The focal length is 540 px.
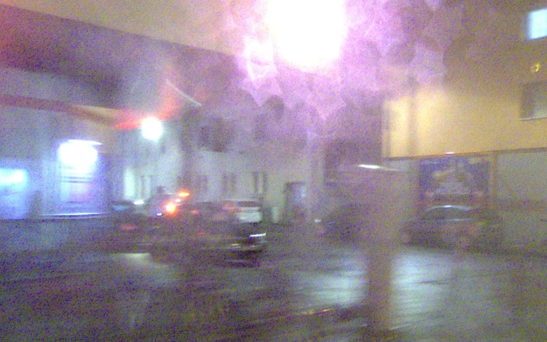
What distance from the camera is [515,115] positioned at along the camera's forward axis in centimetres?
2019

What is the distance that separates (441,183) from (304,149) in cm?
1092

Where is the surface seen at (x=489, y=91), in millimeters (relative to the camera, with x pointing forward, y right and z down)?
(21089, 8504, -2987)

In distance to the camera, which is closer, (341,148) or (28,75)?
(28,75)

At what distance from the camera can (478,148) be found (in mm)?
21203

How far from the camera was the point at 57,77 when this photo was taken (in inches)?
328

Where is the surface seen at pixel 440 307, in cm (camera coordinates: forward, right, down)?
(2235, 709, 556)

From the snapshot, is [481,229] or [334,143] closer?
[481,229]

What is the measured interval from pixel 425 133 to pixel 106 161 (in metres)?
41.9

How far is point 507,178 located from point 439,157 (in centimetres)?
326

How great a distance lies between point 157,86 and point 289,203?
924 inches

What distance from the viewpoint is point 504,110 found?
809 inches

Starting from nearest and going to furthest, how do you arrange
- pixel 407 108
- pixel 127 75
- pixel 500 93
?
pixel 127 75 < pixel 500 93 < pixel 407 108

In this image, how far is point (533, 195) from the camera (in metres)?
19.5

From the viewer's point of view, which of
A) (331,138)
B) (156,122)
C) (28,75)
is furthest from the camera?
(156,122)

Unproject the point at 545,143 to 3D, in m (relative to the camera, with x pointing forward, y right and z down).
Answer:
(19.17, 9.84, -0.98)

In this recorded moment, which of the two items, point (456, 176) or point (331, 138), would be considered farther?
point (331, 138)

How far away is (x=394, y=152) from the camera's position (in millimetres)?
24883

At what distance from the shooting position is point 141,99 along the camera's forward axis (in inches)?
461

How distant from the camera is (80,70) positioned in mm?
8513

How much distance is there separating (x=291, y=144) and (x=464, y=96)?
519 inches

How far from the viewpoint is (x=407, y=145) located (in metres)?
24.3

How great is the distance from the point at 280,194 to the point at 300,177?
2.28 metres
